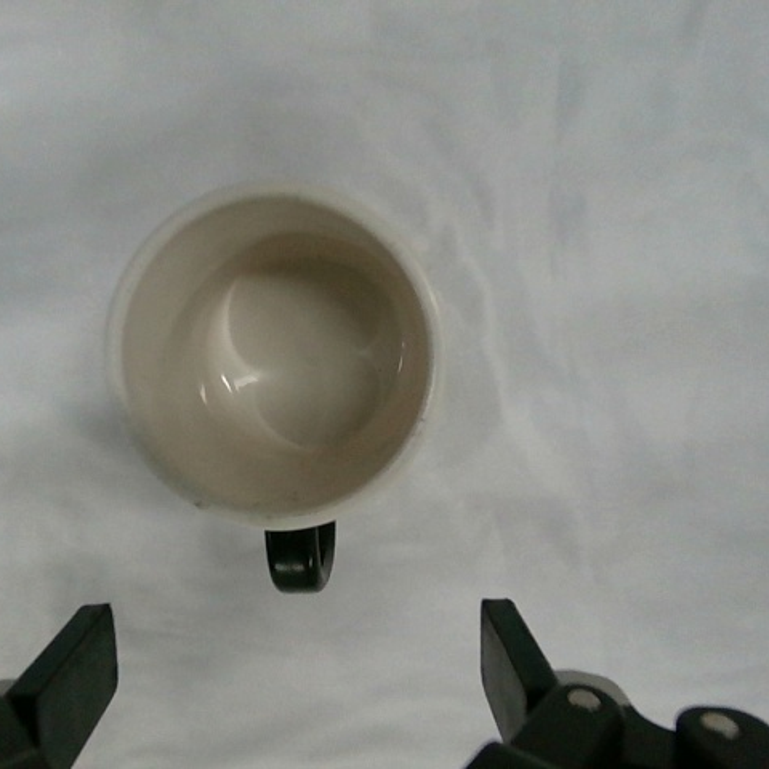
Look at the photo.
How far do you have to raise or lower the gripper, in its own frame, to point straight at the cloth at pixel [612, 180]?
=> Up by 128mm.
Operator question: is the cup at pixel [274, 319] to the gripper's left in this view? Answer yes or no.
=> Yes.
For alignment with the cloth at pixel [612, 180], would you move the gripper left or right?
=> Right.
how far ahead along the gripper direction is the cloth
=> 81mm.
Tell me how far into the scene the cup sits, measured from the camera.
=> 234mm.
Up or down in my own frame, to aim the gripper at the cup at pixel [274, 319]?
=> Up.
